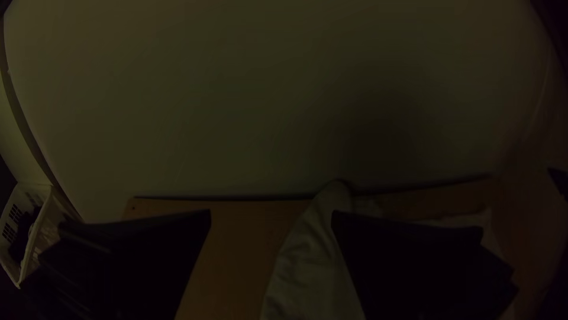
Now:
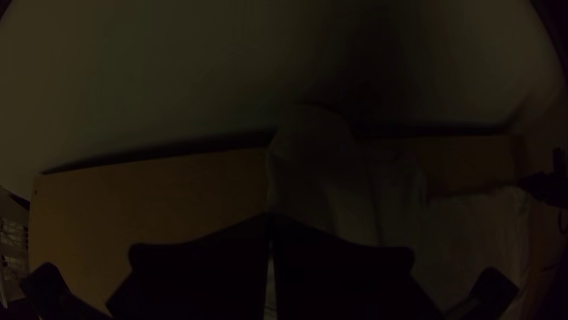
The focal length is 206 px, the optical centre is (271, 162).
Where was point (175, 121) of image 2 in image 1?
[263, 185]
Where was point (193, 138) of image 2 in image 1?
[268, 195]
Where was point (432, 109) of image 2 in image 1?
[394, 178]
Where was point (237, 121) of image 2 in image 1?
[292, 188]
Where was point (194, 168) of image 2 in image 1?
[272, 207]
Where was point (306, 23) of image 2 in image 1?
[325, 149]
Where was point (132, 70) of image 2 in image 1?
[254, 158]
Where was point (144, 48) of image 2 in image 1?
[263, 151]
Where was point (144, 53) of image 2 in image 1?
[263, 153]
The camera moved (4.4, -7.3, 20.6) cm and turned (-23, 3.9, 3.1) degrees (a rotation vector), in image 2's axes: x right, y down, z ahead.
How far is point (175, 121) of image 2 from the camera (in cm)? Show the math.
Same point in image 1: (263, 185)
Lens distortion: too large to triangulate
Estimated depth: about 16.8 cm
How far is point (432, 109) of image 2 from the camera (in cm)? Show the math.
Same point in image 1: (394, 178)
Lens distortion: too large to triangulate
Estimated depth: about 19.3 cm
